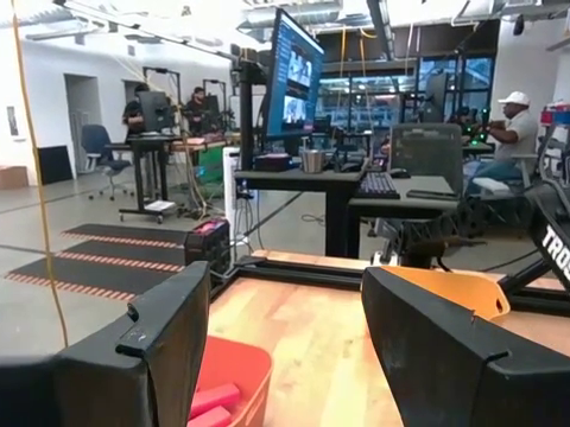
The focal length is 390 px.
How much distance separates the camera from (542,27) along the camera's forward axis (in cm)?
545.6

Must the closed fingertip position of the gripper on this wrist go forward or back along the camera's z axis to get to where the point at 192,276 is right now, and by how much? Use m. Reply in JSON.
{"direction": "back", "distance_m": 0.019}

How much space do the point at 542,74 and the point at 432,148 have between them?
424.8 centimetres

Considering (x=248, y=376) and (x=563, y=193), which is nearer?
(x=563, y=193)

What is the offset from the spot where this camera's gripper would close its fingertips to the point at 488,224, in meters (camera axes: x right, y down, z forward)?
(0.234, -0.007, 0.354)

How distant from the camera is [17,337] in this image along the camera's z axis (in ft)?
6.843

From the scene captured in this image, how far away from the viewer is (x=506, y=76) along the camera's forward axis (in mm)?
5532

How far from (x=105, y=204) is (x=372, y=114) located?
3823 mm

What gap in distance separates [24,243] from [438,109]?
407.8 centimetres

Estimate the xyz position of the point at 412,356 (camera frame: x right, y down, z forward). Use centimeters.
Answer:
(2.7, 3.0, 8.2)

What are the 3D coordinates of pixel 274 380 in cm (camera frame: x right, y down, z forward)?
(-1.4, 22.7, 52.0)

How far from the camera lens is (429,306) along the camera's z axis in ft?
0.264

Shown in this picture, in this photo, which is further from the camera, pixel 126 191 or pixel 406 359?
pixel 126 191

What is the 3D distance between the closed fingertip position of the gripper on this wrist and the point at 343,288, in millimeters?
709

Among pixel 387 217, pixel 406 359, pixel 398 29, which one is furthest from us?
pixel 398 29

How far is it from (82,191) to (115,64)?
1.992 m

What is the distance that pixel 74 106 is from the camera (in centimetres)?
563.3

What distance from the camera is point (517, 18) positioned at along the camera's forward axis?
17.846 ft

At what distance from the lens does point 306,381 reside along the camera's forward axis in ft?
1.701

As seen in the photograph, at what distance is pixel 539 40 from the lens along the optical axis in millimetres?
5477

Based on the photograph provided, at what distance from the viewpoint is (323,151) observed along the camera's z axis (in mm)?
1410

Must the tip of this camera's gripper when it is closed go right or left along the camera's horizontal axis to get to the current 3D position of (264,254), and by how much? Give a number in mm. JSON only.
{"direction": "left", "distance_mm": 57}

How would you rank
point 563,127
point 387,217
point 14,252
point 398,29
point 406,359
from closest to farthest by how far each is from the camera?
point 406,359, point 387,217, point 14,252, point 563,127, point 398,29

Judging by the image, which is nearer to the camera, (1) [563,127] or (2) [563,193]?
(2) [563,193]

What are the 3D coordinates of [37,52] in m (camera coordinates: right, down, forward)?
(-3.590, -2.334, 5.337)

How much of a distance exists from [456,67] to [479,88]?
1.524ft

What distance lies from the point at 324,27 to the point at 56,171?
4.505m
